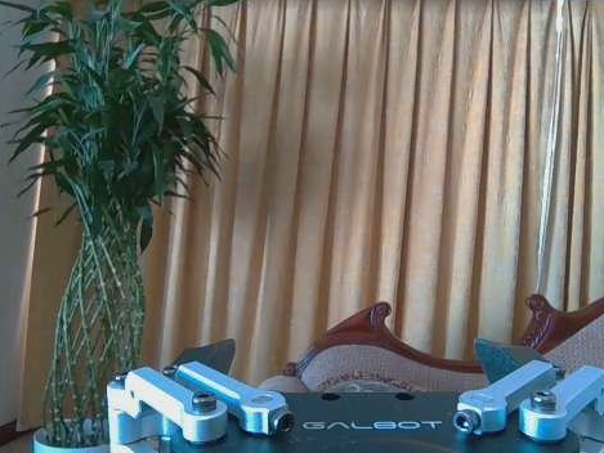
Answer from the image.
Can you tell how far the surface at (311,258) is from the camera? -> 2.48 m
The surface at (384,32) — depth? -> 2.48 m
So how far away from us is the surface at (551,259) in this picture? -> 2.27 m
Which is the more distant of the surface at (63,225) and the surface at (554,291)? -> the surface at (63,225)
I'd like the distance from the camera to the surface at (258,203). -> 2.54 m
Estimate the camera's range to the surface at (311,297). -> 2.46 m
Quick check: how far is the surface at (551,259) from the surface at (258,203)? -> 1.42 m
